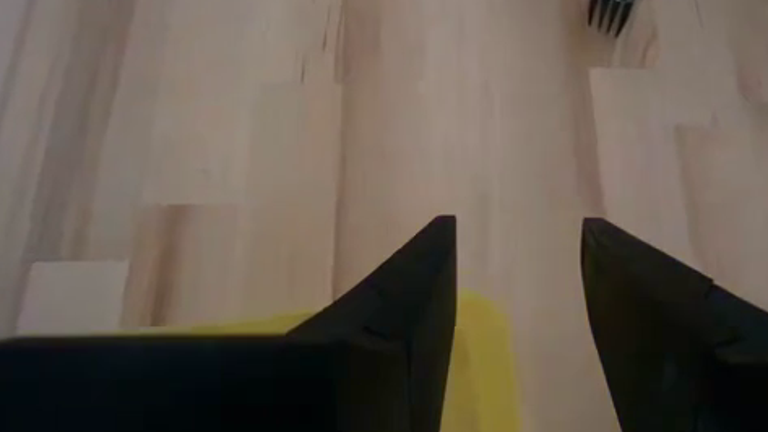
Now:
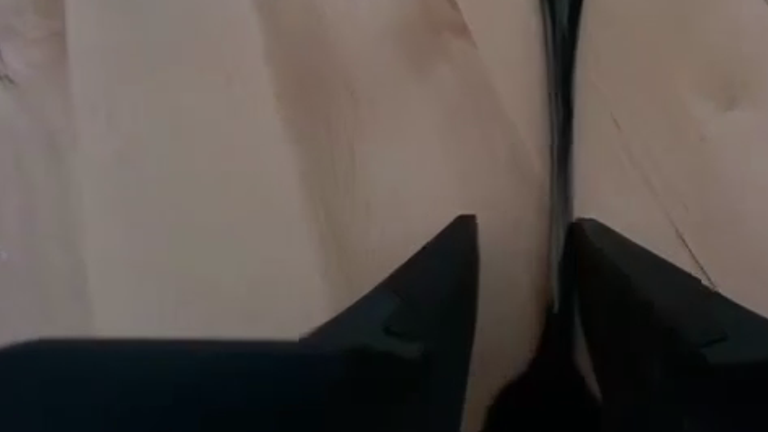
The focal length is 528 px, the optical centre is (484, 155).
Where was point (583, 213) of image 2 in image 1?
moved
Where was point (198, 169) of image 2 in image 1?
out of view
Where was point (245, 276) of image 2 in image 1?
out of view
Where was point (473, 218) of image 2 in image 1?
on the gripper
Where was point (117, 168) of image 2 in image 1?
out of view
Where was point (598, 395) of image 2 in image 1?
on the gripper
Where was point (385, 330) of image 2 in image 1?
on the gripper
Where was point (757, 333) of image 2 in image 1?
on the gripper
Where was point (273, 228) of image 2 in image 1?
out of view
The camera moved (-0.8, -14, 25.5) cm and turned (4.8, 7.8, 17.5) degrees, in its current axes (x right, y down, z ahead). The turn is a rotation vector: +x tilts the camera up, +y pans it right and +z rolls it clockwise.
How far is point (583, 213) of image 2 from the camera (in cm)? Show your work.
Same point in image 1: it moved, so can't triangulate
Estimated depth ≈ 10.3 cm
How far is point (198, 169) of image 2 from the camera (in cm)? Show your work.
Same point in image 1: out of view, so can't triangulate
Estimated depth ≈ 9.7 cm
